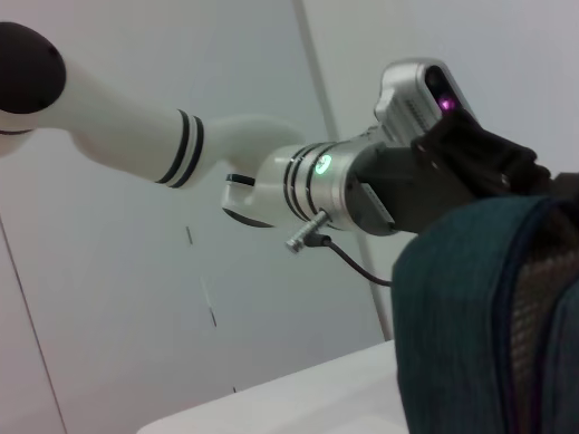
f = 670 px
| the bag distance to camera (m) | 0.195 |
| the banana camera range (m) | Not found |
